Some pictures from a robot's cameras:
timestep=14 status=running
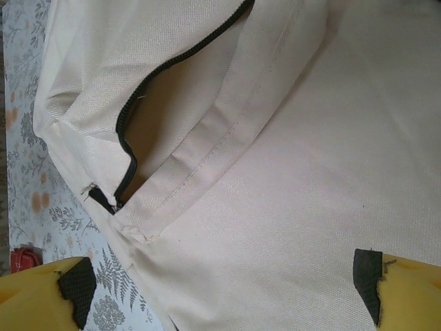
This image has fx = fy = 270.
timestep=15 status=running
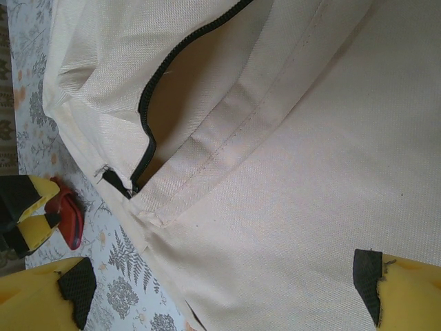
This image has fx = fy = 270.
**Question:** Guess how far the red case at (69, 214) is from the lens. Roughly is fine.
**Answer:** about 408 mm

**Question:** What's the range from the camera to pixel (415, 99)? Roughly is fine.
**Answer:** about 137 mm

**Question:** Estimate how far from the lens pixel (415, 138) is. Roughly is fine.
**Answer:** about 138 mm

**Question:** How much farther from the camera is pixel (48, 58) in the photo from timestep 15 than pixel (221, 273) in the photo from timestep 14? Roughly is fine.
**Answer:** 58 mm

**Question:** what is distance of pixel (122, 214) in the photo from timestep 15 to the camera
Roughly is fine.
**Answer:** about 290 mm

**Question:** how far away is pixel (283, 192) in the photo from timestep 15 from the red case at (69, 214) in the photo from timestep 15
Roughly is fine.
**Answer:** about 362 mm

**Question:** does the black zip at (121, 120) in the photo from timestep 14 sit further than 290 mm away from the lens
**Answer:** no

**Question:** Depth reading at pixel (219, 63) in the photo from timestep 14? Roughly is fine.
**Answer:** about 191 mm

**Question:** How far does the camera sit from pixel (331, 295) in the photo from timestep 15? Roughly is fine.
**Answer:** about 162 mm

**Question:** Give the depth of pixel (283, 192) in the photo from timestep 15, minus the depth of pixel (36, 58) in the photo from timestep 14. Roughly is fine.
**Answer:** -307 mm

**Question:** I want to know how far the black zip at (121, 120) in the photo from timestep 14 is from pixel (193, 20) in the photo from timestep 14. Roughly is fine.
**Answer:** about 69 mm

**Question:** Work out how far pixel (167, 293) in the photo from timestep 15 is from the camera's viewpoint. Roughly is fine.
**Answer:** about 305 mm

